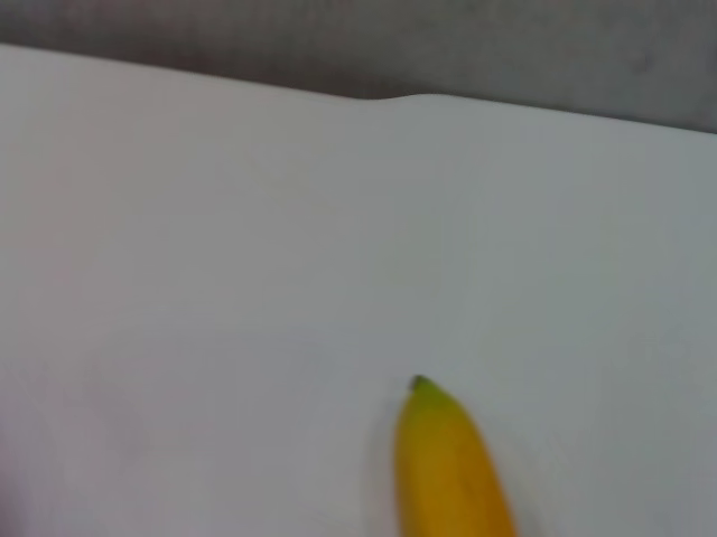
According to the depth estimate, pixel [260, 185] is forty-two centimetres from the camera.
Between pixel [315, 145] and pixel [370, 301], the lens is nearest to pixel [370, 301].
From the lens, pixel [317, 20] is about forty-nine centimetres away.
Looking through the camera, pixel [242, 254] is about thirty-nine centimetres away.
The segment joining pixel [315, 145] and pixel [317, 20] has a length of eleven centimetres.
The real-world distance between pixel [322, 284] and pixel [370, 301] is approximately three centimetres.
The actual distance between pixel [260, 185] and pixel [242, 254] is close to five centimetres.
